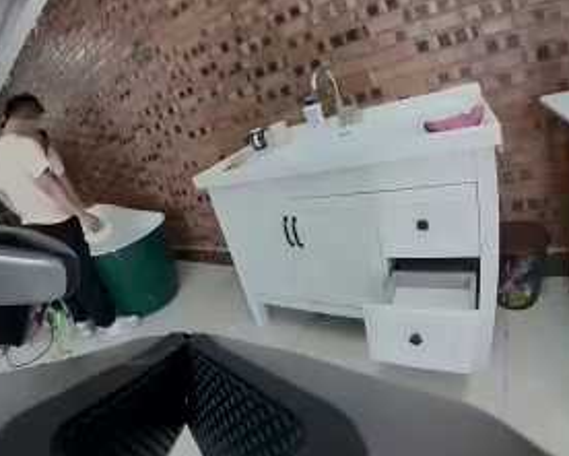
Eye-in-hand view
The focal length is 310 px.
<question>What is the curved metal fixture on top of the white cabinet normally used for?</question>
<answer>Dispensing water</answer>
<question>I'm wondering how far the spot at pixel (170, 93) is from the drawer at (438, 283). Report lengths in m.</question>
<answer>1.92</answer>
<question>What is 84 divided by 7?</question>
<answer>Twelve</answer>
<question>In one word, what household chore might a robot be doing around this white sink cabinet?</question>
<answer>Tidying</answer>
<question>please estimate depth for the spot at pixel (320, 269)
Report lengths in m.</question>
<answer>1.31</answer>
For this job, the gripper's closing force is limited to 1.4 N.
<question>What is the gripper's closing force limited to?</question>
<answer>The gripper's closing force is limited to 1.4 N.</answer>
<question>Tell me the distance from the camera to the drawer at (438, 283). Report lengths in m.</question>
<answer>1.09</answer>
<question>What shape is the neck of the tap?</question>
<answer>A curved arch</answer>
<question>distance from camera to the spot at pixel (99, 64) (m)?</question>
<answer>2.12</answer>
